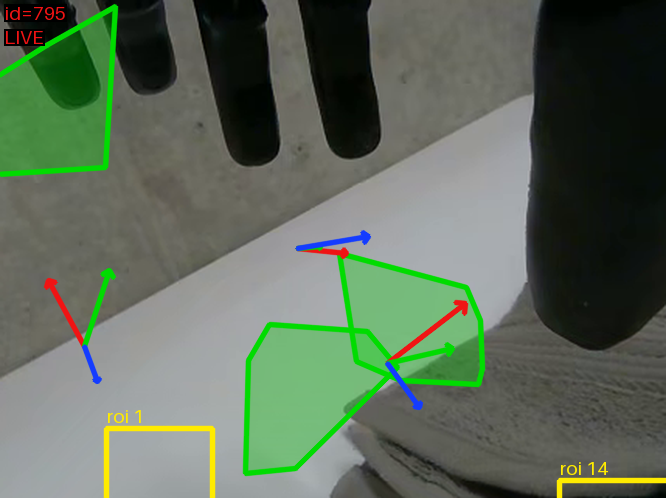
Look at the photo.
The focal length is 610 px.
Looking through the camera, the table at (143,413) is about 44.0 cm away.
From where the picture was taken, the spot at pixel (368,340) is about 44.3 cm away.
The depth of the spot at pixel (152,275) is 69.6 cm.
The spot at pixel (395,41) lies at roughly 85.7 cm from the camera.
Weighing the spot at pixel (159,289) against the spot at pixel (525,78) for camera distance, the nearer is the spot at pixel (159,289).
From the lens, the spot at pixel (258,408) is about 39.9 cm away.
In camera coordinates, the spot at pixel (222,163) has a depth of 73.2 cm.
